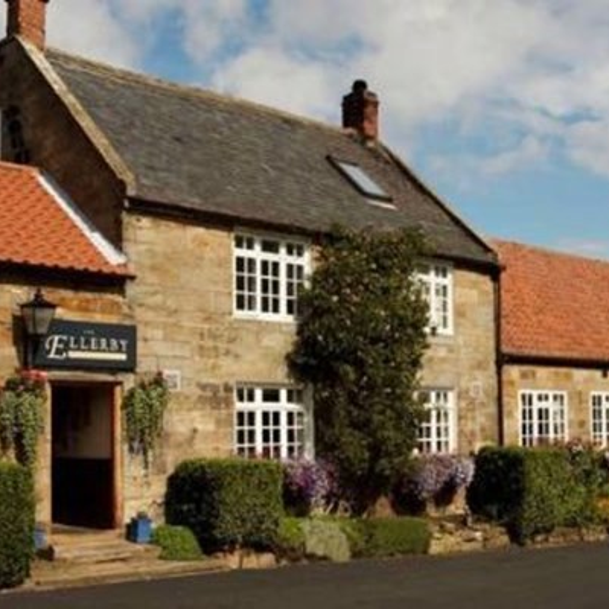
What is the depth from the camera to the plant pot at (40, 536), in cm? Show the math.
Edge pixels: (38, 523), (40, 551)
True size across the view ~ 37.9 cm
Size in pixels = sqrt((40 - 38)**2 + (551 - 523)**2) = 28 px
Focal length ~ 1180 px
Distance = focal length * true size / size in pixels = 1180 * 37.9 / 28 = 1597.2 cm
